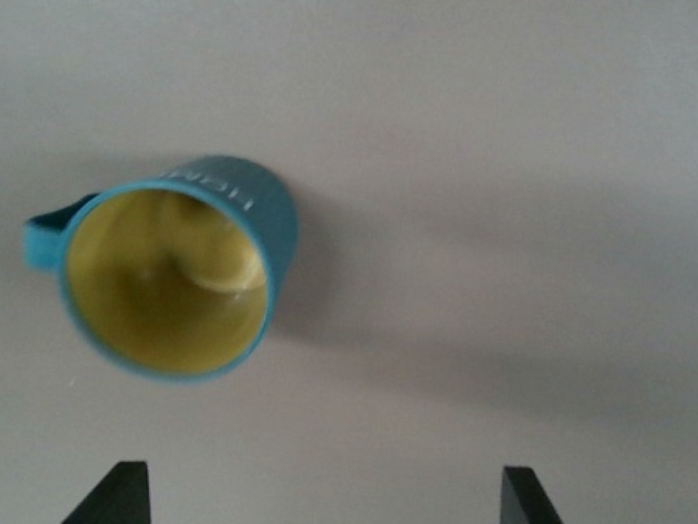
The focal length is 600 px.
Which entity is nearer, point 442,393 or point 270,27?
point 270,27

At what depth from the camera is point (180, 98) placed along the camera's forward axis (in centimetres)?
30.2

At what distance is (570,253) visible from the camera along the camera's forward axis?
1.026ft

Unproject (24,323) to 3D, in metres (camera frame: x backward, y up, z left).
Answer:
(-0.345, -0.035, 0.184)

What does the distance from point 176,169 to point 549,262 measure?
196 mm

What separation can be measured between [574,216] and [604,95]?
0.201ft

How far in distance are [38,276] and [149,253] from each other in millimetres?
79

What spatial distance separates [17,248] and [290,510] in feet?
0.723

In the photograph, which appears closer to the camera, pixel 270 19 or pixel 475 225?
pixel 270 19

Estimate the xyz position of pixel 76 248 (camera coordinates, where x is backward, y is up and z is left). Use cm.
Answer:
(-23.8, 0.5, 10.6)

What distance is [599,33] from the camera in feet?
0.917

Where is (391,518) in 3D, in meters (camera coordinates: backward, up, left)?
(-0.370, -0.159, -0.026)

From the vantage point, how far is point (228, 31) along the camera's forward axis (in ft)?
0.952

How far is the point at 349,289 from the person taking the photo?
0.327m

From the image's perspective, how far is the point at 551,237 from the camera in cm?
31.1

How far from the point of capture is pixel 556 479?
0.355 m

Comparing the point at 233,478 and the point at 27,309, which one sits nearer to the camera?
the point at 27,309

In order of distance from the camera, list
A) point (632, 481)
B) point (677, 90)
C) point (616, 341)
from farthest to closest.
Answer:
point (632, 481) → point (616, 341) → point (677, 90)

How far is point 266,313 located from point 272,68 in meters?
0.129

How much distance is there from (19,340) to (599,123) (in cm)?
33.8

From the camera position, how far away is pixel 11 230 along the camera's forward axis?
329 millimetres

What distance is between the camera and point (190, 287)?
32.4 cm

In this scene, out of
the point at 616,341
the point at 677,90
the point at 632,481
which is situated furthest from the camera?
the point at 632,481
